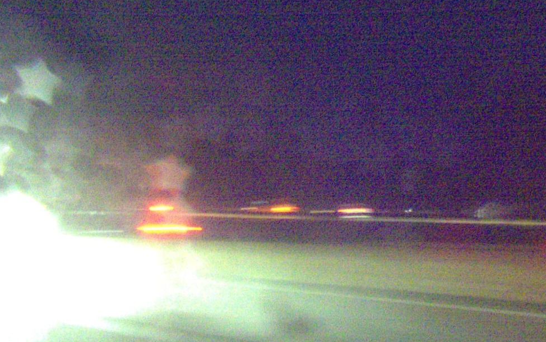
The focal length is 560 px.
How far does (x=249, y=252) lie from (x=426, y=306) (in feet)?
15.1

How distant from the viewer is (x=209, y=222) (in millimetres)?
25956

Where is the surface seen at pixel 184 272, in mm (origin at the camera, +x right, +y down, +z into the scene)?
(-2172, 2416, 13466)

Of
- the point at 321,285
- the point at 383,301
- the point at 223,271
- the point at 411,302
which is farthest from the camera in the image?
the point at 223,271

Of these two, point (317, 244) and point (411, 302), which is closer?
point (411, 302)

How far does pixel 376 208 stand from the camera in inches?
1947

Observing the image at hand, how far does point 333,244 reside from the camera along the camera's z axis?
14.3 m

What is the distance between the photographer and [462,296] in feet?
32.5

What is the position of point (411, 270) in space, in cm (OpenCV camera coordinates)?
(251, 178, 1058)

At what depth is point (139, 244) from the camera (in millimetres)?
15101

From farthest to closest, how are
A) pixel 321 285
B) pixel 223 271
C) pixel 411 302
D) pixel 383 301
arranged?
pixel 223 271 → pixel 321 285 → pixel 383 301 → pixel 411 302

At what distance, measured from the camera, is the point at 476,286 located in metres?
9.91

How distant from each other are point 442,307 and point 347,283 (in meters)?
2.36

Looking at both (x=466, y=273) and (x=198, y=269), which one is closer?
(x=466, y=273)

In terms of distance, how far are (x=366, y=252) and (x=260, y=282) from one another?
2.35m

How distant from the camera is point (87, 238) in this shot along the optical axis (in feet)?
54.0

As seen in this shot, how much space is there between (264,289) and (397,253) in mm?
2746

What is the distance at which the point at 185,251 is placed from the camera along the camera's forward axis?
13976 millimetres

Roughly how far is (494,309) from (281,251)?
474 centimetres

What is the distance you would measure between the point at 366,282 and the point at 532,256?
2836 millimetres

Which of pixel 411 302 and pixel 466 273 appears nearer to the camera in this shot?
pixel 411 302

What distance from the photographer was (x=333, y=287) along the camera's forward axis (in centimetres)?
1124

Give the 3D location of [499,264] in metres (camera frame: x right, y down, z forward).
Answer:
(3.76, 1.54, 9.81)
